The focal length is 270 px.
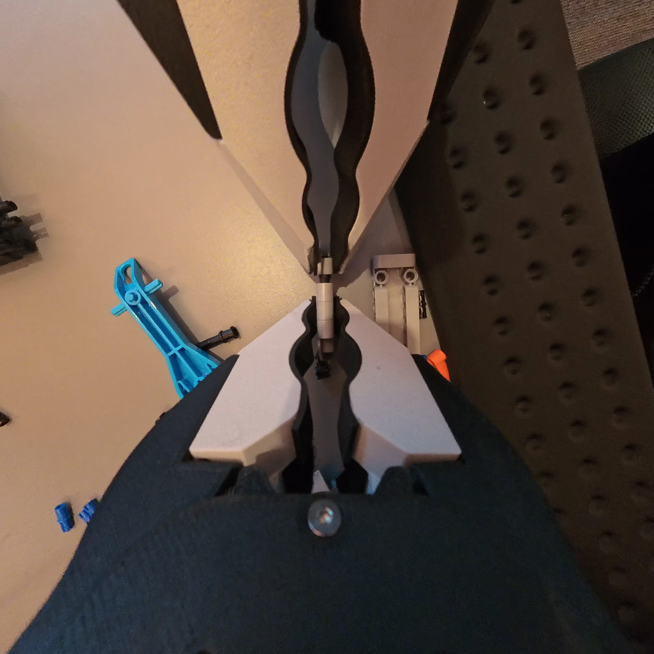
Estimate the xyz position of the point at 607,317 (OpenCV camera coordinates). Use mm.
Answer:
(144, -5, 141)

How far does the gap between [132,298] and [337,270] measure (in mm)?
100

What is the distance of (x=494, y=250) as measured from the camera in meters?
0.137

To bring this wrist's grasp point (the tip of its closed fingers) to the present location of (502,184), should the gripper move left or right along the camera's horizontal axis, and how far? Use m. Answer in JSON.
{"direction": "right", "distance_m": 0.086}

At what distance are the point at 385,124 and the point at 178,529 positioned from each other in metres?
0.108

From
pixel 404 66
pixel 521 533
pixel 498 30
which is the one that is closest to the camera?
pixel 521 533

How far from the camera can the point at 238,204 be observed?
0.151 m

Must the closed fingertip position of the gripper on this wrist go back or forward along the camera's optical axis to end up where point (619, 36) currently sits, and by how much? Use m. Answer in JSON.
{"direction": "forward", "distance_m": 0.677}

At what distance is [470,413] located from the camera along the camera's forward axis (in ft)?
0.239

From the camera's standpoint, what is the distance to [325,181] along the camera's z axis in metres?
0.151

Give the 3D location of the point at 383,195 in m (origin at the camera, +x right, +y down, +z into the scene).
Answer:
(0.020, -0.046, 0.096)

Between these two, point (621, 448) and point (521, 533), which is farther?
point (621, 448)

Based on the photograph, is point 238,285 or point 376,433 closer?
point 376,433

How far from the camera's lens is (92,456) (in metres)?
0.157

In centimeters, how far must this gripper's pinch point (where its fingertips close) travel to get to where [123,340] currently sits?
11.6

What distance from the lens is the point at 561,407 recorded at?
5.66 inches

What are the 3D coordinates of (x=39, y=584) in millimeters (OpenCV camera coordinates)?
(-169, 151, 161)

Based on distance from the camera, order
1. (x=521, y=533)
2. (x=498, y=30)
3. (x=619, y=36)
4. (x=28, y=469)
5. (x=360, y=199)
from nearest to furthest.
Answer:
(x=521, y=533), (x=360, y=199), (x=498, y=30), (x=28, y=469), (x=619, y=36)

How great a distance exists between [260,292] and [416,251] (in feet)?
0.293

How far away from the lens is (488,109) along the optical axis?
5.22 inches

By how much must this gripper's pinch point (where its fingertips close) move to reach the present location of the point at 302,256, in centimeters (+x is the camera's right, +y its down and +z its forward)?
(-1.0, -1.4, -3.9)

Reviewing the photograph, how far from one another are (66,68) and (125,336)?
142mm

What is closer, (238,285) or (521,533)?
(521,533)

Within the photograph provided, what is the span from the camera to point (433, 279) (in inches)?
5.78

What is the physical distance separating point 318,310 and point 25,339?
16.6 cm

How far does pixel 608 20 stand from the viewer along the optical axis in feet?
2.702

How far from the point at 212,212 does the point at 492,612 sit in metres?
0.175
